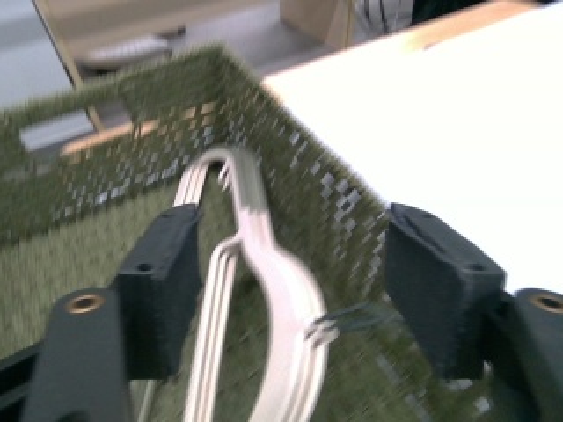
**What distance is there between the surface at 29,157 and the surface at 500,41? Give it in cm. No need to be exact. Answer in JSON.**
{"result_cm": 60}

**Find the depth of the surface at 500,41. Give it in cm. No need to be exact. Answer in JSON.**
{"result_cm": 55}

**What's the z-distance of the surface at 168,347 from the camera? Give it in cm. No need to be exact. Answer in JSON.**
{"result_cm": 7}

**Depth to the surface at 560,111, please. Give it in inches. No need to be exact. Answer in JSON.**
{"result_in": 17}

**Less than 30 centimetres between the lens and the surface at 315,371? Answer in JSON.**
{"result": true}

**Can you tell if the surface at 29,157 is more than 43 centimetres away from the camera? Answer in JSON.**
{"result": false}

